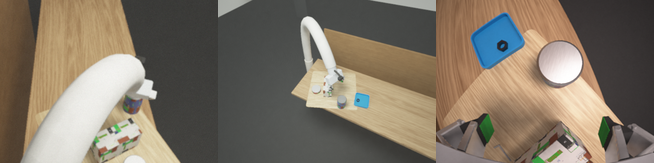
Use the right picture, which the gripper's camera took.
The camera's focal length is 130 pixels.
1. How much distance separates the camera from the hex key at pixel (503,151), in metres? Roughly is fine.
0.28 m.
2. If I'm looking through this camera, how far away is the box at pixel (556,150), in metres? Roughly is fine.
0.19 m.
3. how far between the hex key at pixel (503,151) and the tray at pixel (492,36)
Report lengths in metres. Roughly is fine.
0.31 m.
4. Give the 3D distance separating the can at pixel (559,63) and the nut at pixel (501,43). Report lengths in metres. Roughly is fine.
0.19 m.
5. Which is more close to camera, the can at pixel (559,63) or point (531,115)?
The can at pixel (559,63).
